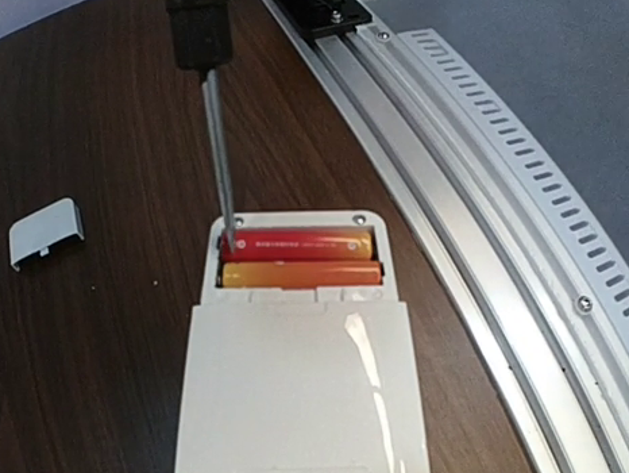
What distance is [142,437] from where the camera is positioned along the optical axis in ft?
0.683

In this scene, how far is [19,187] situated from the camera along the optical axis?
30.6cm

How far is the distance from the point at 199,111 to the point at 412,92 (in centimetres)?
16.5

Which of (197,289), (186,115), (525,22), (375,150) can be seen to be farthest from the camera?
(525,22)

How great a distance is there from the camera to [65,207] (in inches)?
10.96

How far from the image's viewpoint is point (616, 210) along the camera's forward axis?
0.277m

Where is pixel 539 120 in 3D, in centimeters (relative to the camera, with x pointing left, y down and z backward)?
(-17.7, -9.4, -32.3)

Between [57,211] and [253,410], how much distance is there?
9.92 inches

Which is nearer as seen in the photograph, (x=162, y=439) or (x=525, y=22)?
(x=162, y=439)

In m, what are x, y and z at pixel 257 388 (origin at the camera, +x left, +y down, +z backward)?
(0.013, 0.033, -0.096)

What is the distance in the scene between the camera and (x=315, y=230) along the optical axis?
0.133 metres

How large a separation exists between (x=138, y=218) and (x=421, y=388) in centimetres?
20.3

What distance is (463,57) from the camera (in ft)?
1.198

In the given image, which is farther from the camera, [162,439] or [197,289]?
[197,289]

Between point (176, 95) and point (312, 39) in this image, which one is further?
point (312, 39)

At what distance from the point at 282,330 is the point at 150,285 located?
17.5 centimetres

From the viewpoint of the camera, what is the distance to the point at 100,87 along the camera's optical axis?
0.365m

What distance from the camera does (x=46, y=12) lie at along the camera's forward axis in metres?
0.476

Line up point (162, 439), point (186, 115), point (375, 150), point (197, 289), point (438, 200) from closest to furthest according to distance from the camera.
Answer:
point (162, 439) < point (197, 289) < point (438, 200) < point (375, 150) < point (186, 115)

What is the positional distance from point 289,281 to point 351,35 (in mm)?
332

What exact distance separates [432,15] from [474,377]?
0.345 m

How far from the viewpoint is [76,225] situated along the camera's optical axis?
0.272 meters

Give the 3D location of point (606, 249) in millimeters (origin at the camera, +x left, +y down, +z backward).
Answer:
(-194, 4, -261)
